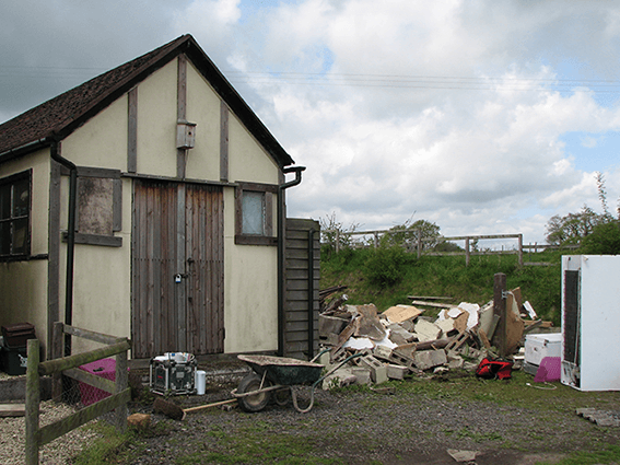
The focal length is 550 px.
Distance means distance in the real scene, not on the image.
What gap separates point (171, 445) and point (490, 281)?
47.3 feet

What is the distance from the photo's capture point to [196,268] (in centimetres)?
898

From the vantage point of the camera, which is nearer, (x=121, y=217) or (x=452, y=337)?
(x=121, y=217)

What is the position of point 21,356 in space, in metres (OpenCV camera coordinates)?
(-3.93, 1.68, 7.45)

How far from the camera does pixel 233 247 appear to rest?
934 cm

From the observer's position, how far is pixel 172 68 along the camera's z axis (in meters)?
8.87

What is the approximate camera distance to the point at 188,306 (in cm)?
887

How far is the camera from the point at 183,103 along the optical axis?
8.90m

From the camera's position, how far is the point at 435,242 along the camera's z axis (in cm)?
2100

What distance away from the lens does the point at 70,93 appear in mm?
10058

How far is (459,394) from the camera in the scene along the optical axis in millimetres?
9026

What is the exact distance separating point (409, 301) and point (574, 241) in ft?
19.7

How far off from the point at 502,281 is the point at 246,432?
7.89m

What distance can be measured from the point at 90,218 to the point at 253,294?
9.75 ft

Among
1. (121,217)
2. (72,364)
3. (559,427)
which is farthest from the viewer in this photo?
(121,217)

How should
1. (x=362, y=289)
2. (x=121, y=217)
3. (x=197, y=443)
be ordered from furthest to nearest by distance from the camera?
(x=362, y=289), (x=121, y=217), (x=197, y=443)

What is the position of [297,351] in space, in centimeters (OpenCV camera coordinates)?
(-22, 216, 991)

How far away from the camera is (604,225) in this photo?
1563 centimetres

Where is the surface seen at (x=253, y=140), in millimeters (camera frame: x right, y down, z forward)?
(-1000, -1615, 9632)

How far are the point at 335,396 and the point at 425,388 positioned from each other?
1.84 m

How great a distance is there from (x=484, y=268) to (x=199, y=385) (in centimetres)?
1307

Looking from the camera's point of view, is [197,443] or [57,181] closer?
[197,443]

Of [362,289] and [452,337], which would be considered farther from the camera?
[362,289]
